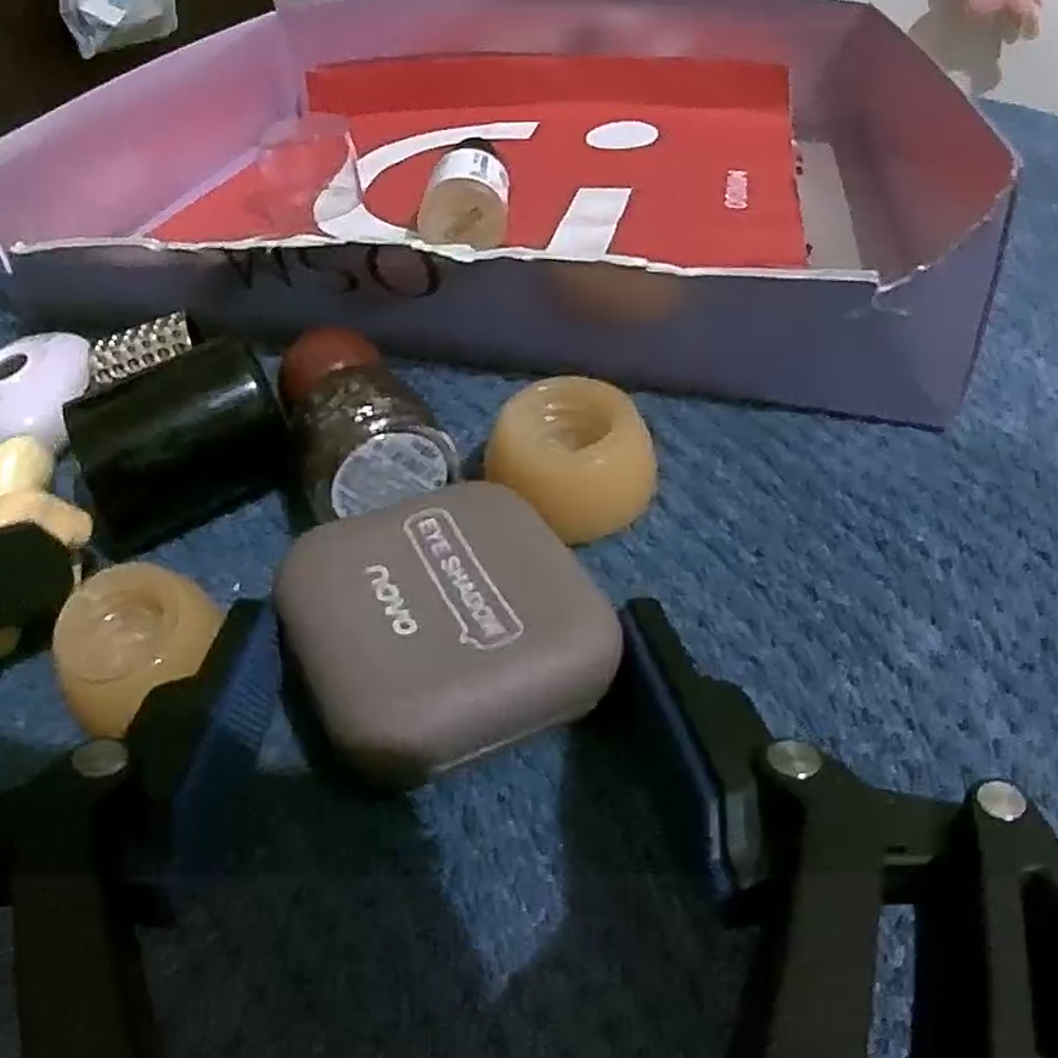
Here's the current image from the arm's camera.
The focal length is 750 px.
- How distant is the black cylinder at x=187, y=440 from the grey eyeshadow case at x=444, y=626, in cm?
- 7.1 centimeters
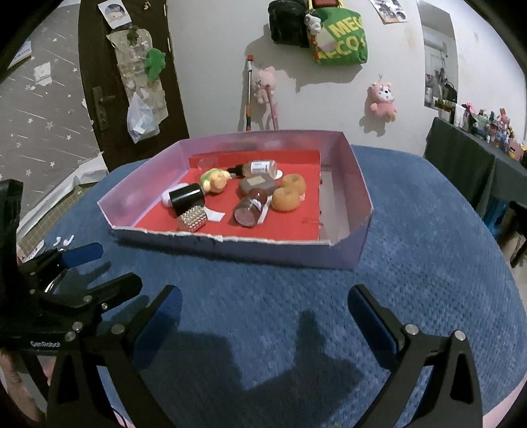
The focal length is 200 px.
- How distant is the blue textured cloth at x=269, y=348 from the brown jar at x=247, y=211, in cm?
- 14.0 centimeters
